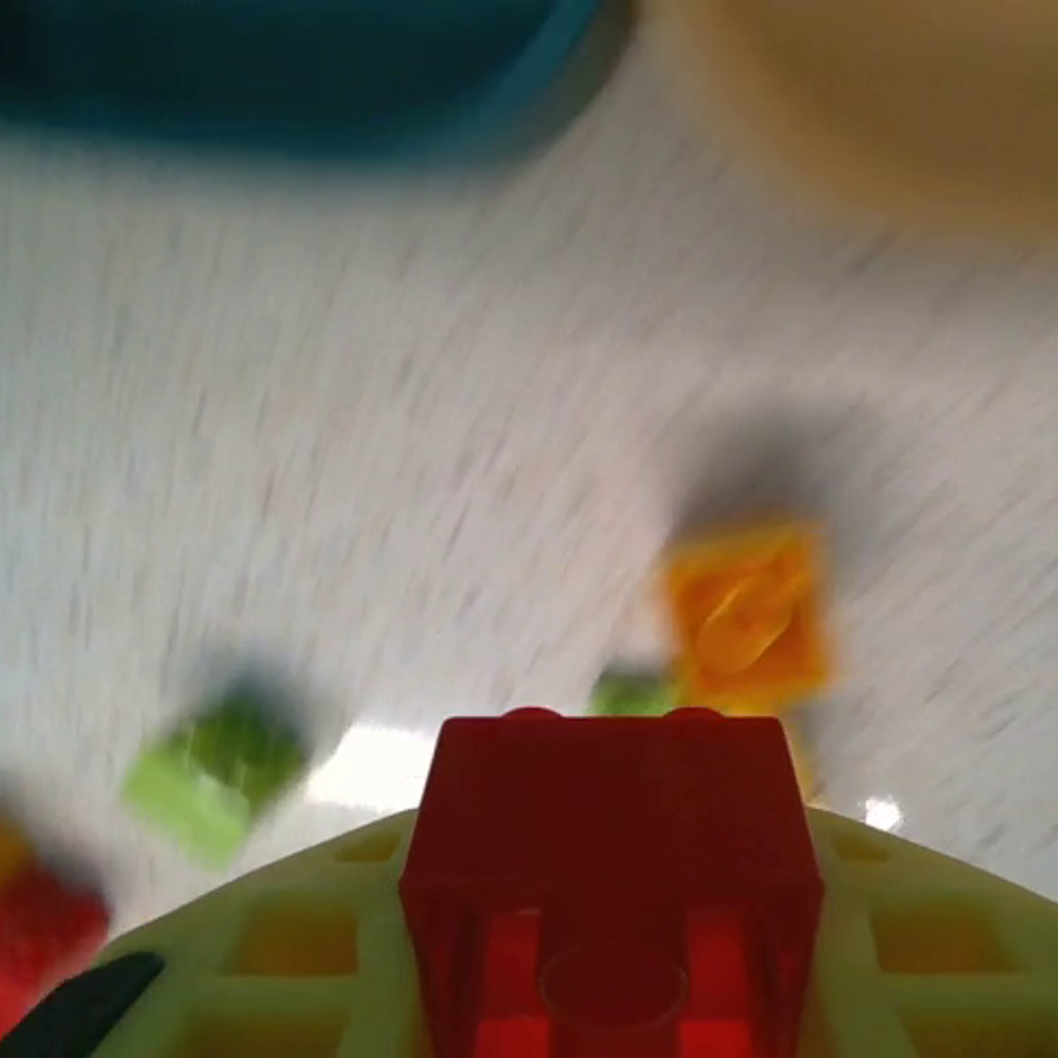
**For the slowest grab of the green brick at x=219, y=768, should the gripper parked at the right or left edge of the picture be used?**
right

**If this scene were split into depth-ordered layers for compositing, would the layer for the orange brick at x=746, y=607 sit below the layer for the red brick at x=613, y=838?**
yes

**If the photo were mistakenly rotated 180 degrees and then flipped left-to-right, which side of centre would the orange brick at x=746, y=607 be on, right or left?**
right

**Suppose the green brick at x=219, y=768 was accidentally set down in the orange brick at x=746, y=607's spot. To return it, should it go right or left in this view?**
left

